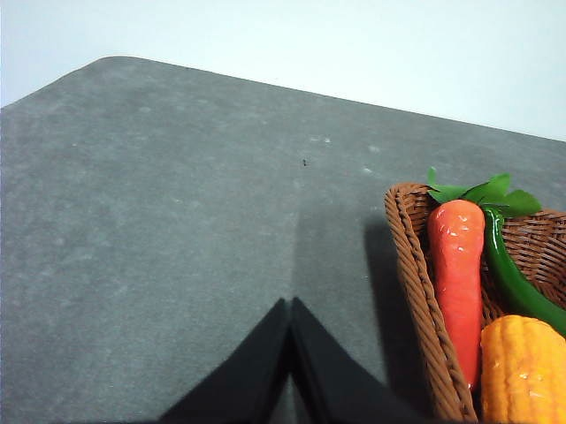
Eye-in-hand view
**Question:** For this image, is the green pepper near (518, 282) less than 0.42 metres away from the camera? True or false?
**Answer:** True

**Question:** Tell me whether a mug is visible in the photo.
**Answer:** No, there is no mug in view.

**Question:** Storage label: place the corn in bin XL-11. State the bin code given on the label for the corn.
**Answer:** The corn goes in bin XL-11.

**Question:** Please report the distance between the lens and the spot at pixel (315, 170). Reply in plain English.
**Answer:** Close to 0.476 metres.

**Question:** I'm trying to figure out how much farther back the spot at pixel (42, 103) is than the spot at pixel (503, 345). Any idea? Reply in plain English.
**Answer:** 0.269 metres, approximately.

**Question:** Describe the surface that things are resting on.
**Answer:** A plain dark grey surface

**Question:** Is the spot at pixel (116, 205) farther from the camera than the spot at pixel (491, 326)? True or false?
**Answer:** True

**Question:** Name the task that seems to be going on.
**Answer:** Picking or placing vegetables in a basket

